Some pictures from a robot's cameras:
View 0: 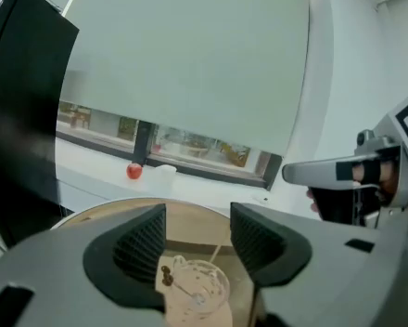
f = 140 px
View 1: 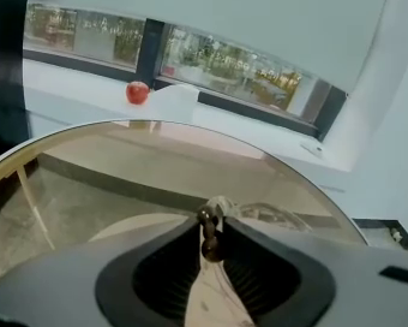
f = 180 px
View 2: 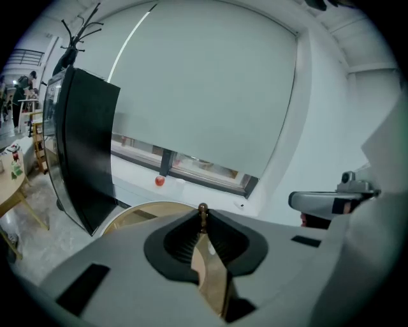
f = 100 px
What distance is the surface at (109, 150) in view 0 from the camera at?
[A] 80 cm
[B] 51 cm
A
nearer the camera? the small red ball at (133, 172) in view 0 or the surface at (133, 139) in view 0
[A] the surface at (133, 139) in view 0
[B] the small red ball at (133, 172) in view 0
B
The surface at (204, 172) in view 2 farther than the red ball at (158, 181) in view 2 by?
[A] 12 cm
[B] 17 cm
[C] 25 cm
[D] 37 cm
D
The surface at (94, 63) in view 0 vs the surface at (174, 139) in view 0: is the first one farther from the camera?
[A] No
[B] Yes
A
